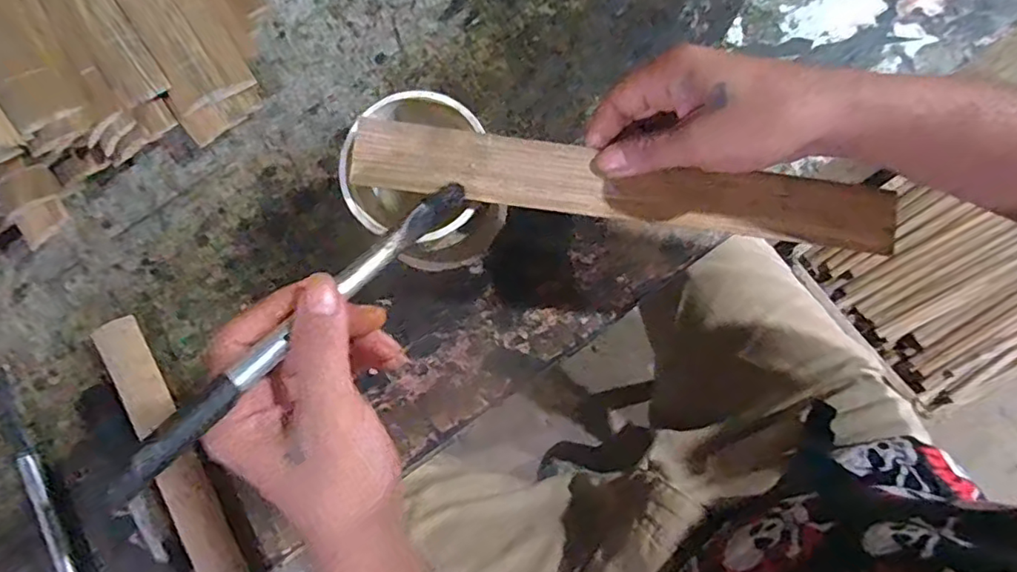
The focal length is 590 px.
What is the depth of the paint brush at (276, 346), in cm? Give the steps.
Edges: (104, 500), (460, 188)
True size across the view ≈ 22.3 cm
Size in pixels = √((460 − 104)² + (500 − 188)²) = 473 px
Depth = focal length × true size / size in pixels = 590 × 22.3 / 473 = 27.8 cm
